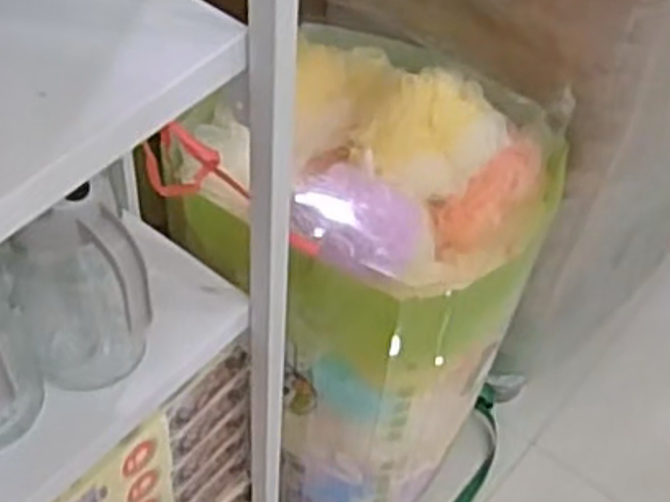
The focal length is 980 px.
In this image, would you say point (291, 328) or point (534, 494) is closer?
point (291, 328)

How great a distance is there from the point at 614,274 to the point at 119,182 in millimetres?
617

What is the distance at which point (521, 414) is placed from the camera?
3.908ft

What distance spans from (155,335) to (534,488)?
1.954 ft

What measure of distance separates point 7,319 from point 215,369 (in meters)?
0.185

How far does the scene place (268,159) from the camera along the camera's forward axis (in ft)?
1.968

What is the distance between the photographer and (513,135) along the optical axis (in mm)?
862

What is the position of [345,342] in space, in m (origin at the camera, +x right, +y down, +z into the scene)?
(0.009, 0.074, 0.790)

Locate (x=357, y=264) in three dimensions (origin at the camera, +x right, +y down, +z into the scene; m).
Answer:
(0.017, 0.011, 0.747)

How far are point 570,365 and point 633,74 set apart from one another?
472 millimetres

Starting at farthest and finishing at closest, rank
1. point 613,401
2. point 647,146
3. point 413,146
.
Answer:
point 613,401
point 647,146
point 413,146

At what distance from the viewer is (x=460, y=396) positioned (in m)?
0.891

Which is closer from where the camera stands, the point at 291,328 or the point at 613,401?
the point at 291,328

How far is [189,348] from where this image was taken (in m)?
0.701

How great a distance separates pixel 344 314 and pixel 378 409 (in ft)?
0.357

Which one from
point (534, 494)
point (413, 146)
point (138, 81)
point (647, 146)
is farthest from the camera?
point (534, 494)

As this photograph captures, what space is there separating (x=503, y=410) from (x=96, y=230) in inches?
28.99

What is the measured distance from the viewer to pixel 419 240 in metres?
0.787

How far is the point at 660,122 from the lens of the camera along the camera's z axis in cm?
89.0

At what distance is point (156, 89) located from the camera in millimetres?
508

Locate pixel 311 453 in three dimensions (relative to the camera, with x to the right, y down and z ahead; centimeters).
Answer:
(-2.3, 19.7, 94.2)

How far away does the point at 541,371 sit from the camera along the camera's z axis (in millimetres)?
1177

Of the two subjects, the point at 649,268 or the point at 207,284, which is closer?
the point at 207,284
